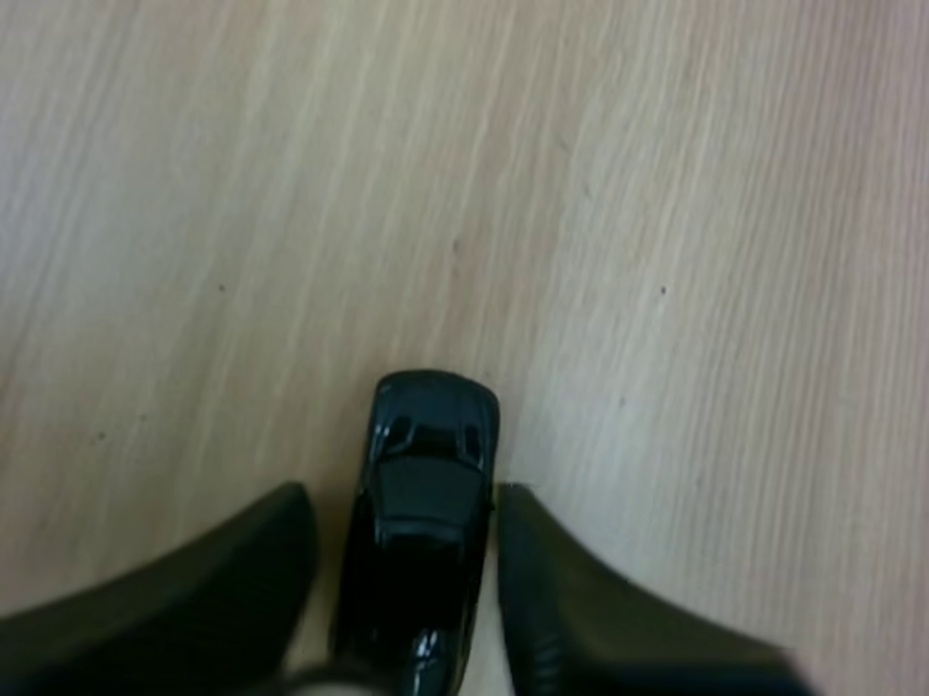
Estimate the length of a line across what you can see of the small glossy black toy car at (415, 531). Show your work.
Real span ≈ 2.7 cm
Endpoints: (351, 521), (484, 543)
Span in pixels = √((484 - 351)² + (543 - 521)²) = 135 px
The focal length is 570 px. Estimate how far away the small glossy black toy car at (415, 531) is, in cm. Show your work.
Distance = focal length × real span / span in pixels = 570 × 2.7 / 135 = 11.4 cm
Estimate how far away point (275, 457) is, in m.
0.122
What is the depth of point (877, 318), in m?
0.149
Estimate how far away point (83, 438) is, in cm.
11.6
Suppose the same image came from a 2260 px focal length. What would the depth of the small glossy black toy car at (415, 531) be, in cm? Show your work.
Distance = focal length × real span / span in pixels = 2260 × 2.7 / 135 = 45.2 cm
